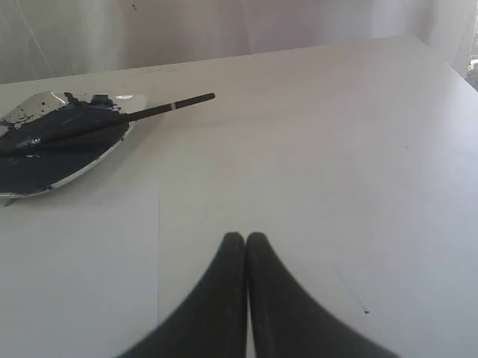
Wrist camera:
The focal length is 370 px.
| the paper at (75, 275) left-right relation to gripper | Left |
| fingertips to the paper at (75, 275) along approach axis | 16.8 centimetres |
